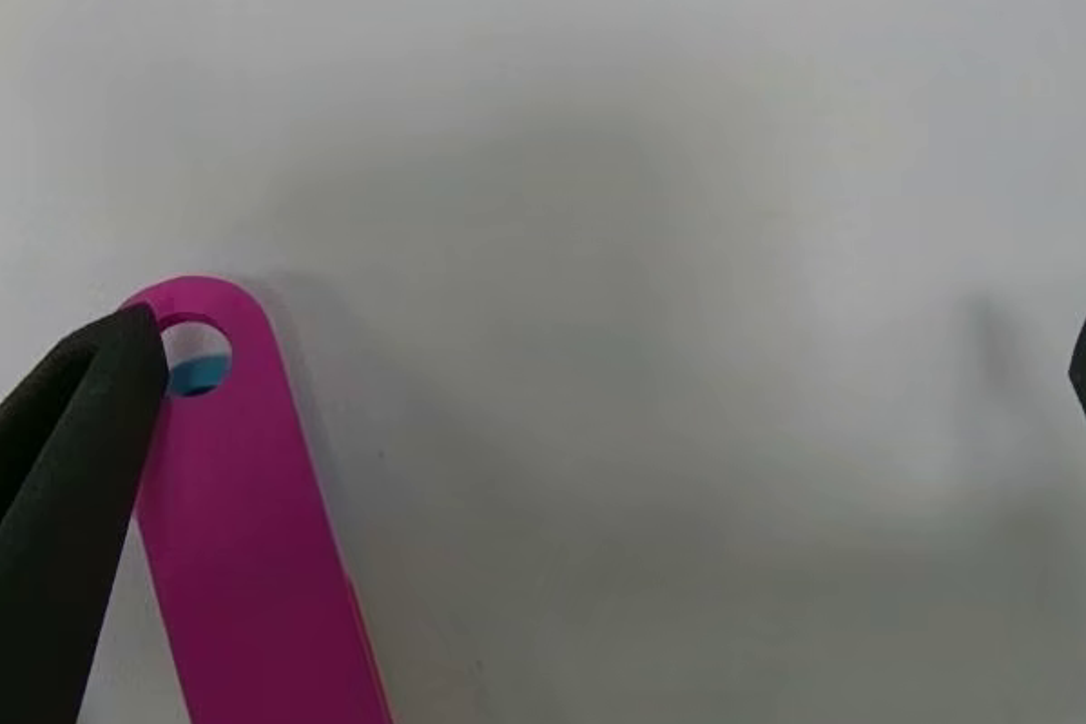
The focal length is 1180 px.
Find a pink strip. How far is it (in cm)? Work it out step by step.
Location: (269, 641)
Opposite edges: (183, 690), (365, 638)
Span in pixels = sqrt((365 - 183)**2 + (690 - 638)**2) = 189 px
Real span ~ 2.0 cm
Distance from the camera = focal length * real span / span in pixels = 1180 * 2.0 / 189 = 12.5 cm
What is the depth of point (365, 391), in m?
0.146
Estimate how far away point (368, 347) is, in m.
0.147
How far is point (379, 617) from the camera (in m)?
0.140
